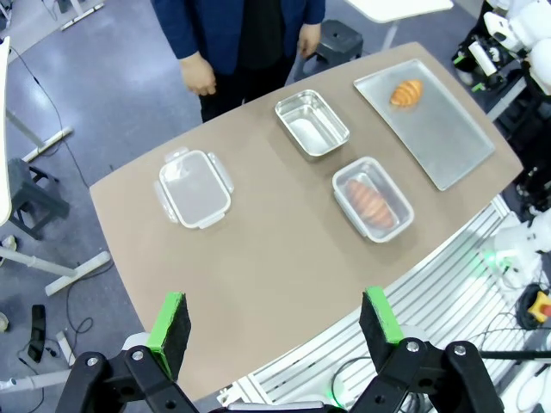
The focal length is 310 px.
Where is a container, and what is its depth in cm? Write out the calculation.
Pixel: (316, 131)
Edge pixels: (290, 96), (331, 150)
Apparent size = sqrt((331 - 290)**2 + (150 - 96)**2) = 68 px
Actual size ~ 18.0 cm
Distance from the camera = focal length * actual size / apparent size = 310 * 18.0 / 68 = 82.1 cm
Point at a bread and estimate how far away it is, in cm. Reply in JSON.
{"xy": [408, 92], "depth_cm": 81.6}
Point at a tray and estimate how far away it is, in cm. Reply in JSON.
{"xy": [448, 144], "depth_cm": 81.2}
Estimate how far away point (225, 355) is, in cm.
61.7
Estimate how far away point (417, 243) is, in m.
0.712
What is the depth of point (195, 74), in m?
0.754
